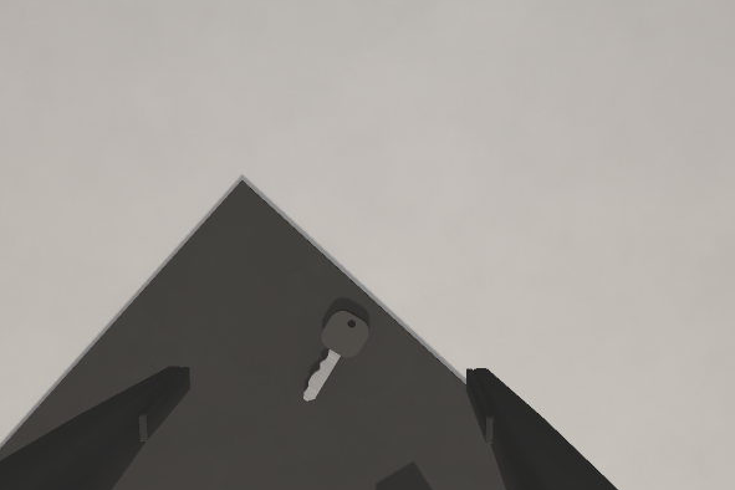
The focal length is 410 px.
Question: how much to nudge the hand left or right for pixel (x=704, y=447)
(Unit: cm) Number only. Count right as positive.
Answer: 18.4

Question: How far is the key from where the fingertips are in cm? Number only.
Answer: 7.0

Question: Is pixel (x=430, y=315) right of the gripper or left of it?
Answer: right

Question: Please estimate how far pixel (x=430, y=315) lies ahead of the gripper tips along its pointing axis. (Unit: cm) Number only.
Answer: 7.2

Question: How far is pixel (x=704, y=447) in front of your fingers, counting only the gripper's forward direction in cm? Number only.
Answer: 6.8

